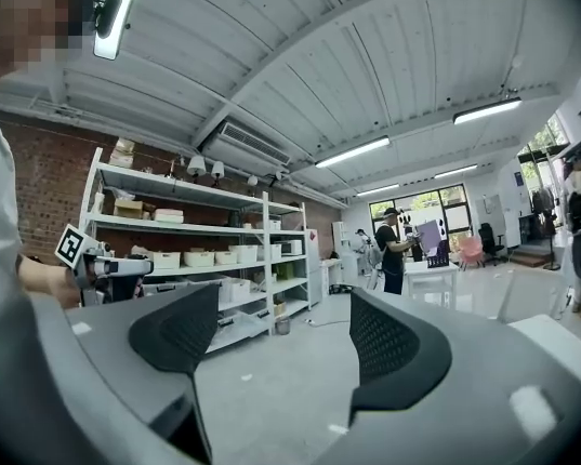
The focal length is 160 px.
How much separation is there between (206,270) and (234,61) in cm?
211.7

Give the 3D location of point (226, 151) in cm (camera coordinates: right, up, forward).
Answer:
(-93.1, 116.5, 209.2)

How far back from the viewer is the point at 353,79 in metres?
1.30

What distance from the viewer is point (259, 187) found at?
320.7 centimetres

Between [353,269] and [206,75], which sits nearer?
[206,75]

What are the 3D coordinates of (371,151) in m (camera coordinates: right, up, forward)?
(1.685, 1.594, 2.909)

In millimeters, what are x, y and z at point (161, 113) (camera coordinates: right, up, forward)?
(-1678, 1512, 1410)

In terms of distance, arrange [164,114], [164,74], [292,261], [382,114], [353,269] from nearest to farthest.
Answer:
[164,74], [164,114], [382,114], [292,261], [353,269]

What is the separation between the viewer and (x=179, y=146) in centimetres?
180.2

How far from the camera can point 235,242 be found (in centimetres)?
259.7

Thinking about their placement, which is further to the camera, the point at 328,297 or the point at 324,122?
the point at 328,297

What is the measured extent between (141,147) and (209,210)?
4.414ft

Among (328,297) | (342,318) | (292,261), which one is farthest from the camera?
(328,297)

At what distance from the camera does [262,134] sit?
2.23m

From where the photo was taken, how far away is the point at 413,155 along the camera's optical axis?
2.99 meters

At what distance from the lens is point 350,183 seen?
4494 millimetres

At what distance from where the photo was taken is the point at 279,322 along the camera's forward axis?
215.0 cm

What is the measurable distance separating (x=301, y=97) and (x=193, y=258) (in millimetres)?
2204

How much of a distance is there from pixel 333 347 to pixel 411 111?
3.33 metres

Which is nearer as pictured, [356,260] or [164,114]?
[164,114]

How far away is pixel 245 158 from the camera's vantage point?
2328 mm

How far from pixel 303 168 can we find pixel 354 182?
203.1cm

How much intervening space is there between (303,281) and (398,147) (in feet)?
10.51
